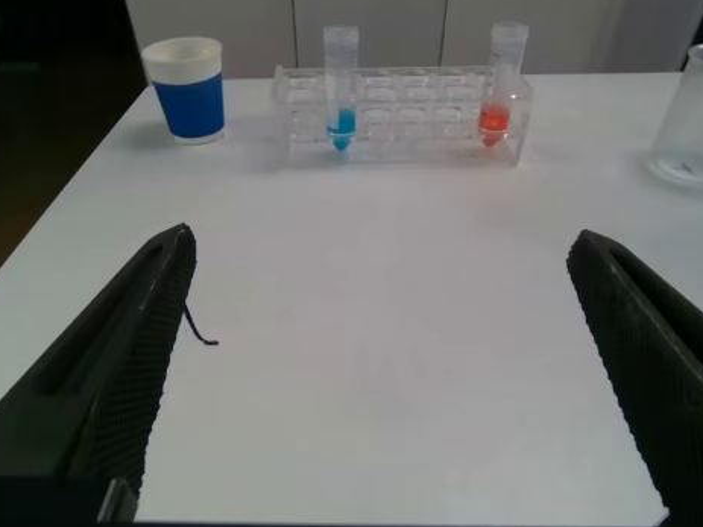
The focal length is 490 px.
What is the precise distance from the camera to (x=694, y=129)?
1.410ft

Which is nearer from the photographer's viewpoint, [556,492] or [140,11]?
[556,492]

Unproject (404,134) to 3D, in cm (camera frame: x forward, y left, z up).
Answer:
(47.1, -5.1, 12.3)

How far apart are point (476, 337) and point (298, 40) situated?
3.918ft

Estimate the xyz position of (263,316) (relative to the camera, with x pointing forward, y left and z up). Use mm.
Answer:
(333, 60, -36)

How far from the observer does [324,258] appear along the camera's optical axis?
0.378 meters

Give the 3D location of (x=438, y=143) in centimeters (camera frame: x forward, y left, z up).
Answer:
(47.8, -8.4, 11.6)

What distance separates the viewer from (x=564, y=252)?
1.255 feet

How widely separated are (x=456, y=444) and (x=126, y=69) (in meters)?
3.219

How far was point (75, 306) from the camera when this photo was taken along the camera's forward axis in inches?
13.35

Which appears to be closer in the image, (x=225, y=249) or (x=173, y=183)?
(x=225, y=249)

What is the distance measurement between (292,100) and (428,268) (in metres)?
0.221

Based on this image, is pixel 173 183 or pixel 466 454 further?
pixel 173 183

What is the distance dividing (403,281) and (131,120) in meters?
0.396

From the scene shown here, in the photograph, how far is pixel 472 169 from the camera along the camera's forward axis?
47.6 centimetres

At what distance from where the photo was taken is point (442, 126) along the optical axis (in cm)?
46.6

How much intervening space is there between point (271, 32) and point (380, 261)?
3.639 ft

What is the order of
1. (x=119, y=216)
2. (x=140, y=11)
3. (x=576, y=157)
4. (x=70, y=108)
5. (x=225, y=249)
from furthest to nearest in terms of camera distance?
(x=70, y=108)
(x=140, y=11)
(x=576, y=157)
(x=119, y=216)
(x=225, y=249)

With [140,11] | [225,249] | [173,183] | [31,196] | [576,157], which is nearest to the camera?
[225,249]

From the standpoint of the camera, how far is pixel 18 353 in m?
0.308

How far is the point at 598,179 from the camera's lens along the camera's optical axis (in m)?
0.461

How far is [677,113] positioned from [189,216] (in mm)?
438

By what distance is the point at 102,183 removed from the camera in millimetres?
459
